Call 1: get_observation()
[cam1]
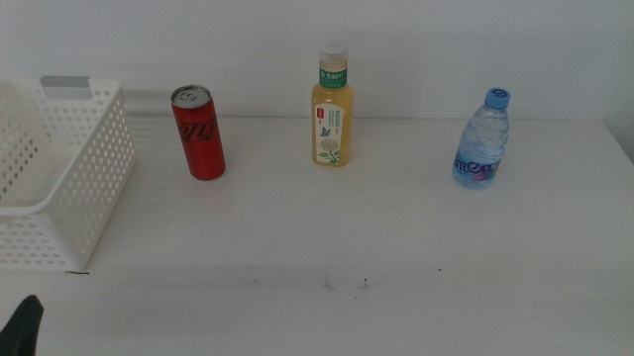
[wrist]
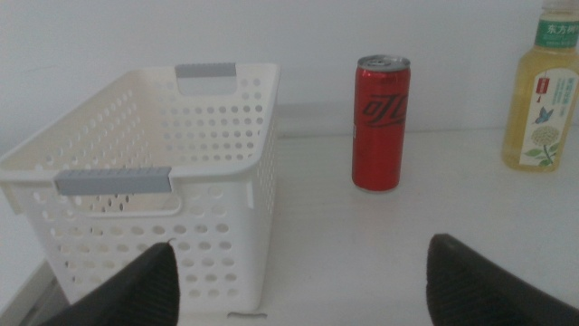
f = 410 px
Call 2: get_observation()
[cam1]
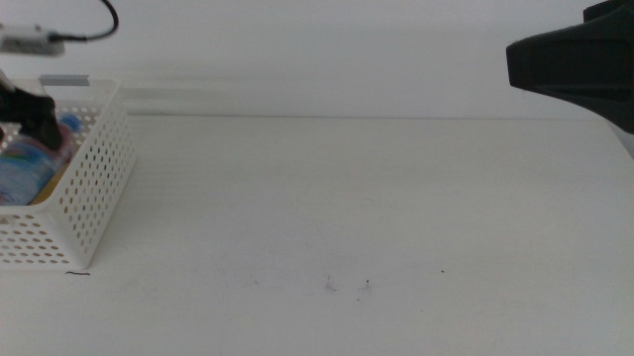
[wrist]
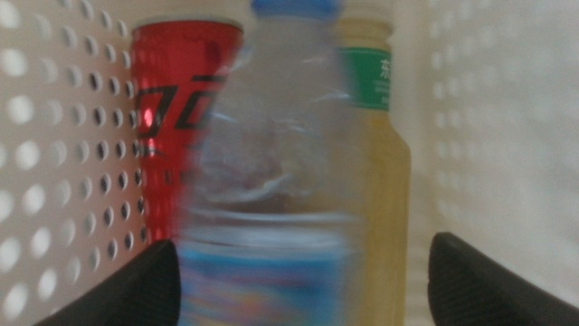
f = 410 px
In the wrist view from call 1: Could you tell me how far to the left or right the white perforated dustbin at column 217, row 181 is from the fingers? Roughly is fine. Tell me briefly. Maybe 0.05 metres to the left.
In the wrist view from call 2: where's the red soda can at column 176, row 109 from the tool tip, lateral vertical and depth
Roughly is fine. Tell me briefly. The move is 0.06 metres to the left, 0.02 metres up and 0.10 metres forward.
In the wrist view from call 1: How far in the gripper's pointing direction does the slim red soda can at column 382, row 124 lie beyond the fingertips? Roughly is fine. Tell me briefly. 0.32 metres ahead.
